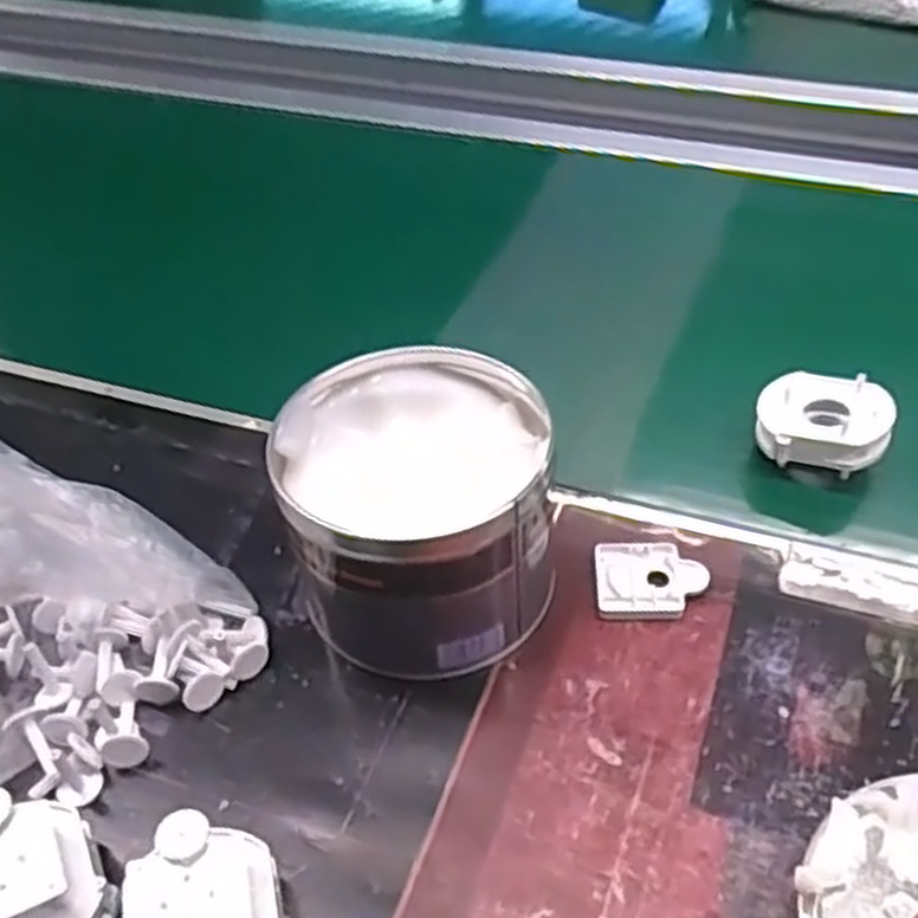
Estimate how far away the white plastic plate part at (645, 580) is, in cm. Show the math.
Endpoints: (594, 580), (711, 580)
True size ≈ 6.0 cm
Size in pixels = 711 - 594 = 117 px
Focal length ≈ 950 px
Distance = focal length · true size / size in pixels = 950 · 6.0 / 117 = 48.7 cm
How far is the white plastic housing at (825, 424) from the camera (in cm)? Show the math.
Endpoints: (754, 421), (897, 421)
True size ≈ 8.0 cm
Size in pixels = 897 - 754 = 143 px
Distance = focal length · true size / size in pixels = 950 · 8.0 / 143 = 53.1 cm
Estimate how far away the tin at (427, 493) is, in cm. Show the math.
Endpoints: (412, 346), (414, 681)
True size ≈ 16.4 cm
Size in pixels = √((414 - 412)² + (681 - 346)²) = 335 px
Distance = focal length · true size / size in pixels = 950 · 16.4 / 335 = 46.5 cm
